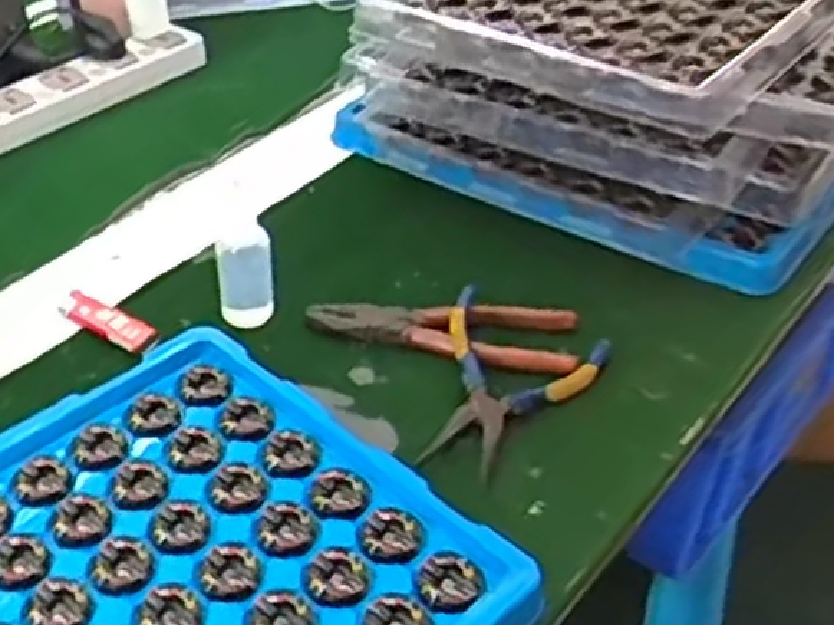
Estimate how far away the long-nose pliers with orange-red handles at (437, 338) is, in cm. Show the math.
Endpoints: (306, 310), (574, 331)
True size ≈ 17.2 cm
Size in pixels = √((574 − 306)² + (331 − 310)²) = 269 px
Focal length ≈ 1020 px
Depth = focal length × true size / size in pixels = 1020 × 17.2 / 269 = 65.2 cm
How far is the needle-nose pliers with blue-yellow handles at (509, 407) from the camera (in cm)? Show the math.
Endpoints: (480, 309), (417, 463)
True size ≈ 9.9 cm
Size in pixels = √((480 − 417)² + (463 − 309)²) = 166 px
Depth = focal length × true size / size in pixels = 1020 × 9.9 / 166 = 60.8 cm
